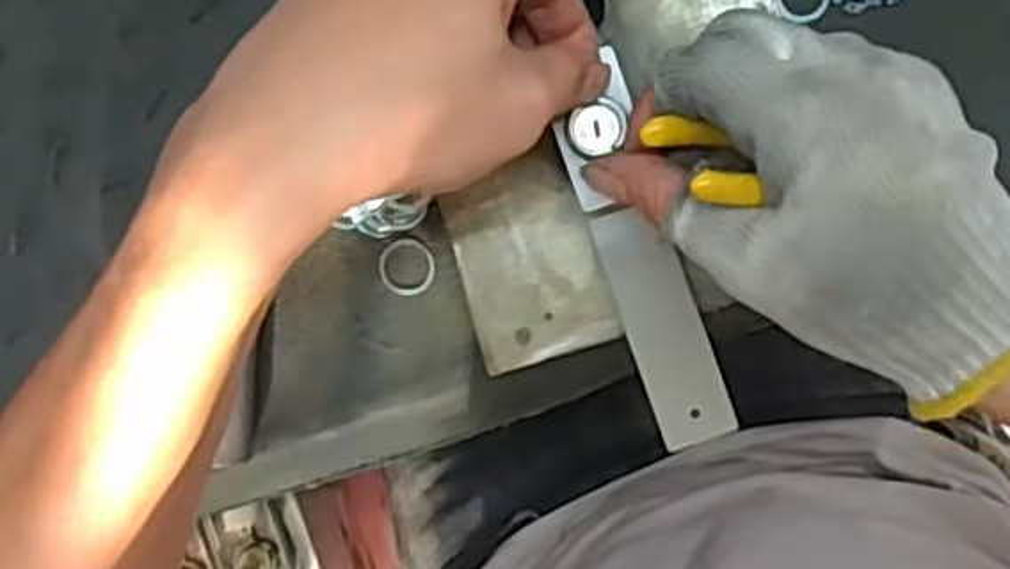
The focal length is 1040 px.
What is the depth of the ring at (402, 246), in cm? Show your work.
Endpoints: (407, 237), (407, 296)
Real size ≈ 2.5 cm
Apparent size = 296 - 237 = 59 px
Depth = focal length · real size / apparent size = 1040 · 2.5 / 59 = 44.1 cm
